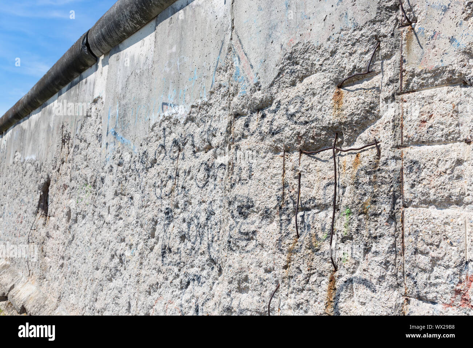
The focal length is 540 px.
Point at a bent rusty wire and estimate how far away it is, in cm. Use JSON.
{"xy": [334, 204], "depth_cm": 279.4}
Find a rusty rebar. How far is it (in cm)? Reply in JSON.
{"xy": [334, 201], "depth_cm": 279.3}
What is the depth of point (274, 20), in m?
3.25
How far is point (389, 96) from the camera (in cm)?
266.5
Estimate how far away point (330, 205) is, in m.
2.84
